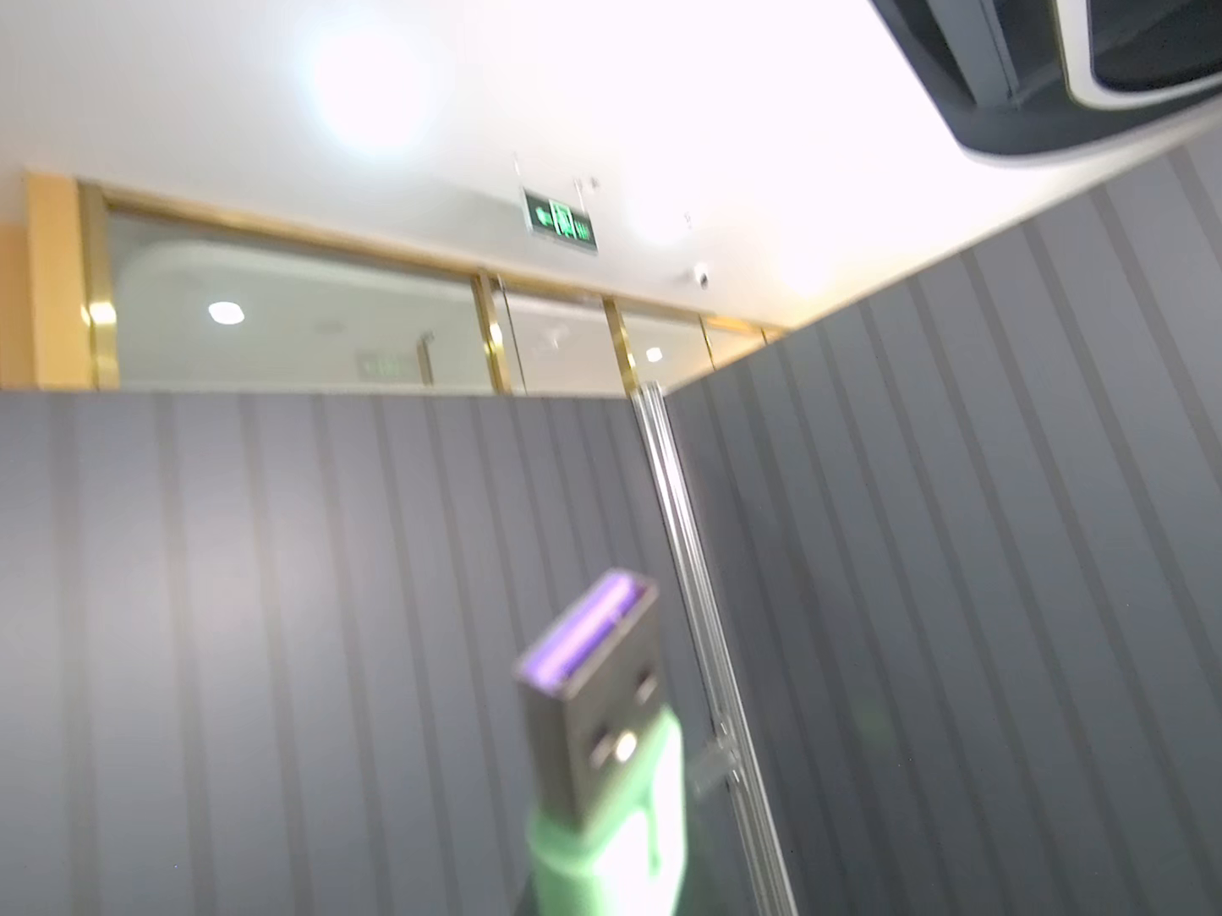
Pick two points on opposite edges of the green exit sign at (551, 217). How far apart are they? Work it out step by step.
Real size ≈ 28.5 cm
Opposite edges: (525, 208), (594, 234)
Size in pixels = √((594 − 525)² + (234 − 208)²) = 74 px
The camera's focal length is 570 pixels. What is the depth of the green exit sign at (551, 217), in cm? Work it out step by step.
Depth = focal length × real size / size in pixels = 570 × 28.5 / 74 = 219.5 cm
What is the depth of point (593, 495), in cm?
76.4
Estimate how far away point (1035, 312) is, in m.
0.57
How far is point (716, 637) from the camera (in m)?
0.81
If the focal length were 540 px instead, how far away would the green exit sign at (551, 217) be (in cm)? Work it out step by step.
Depth = focal length × real size / size in pixels = 540 × 28.5 / 74 = 208.0 cm
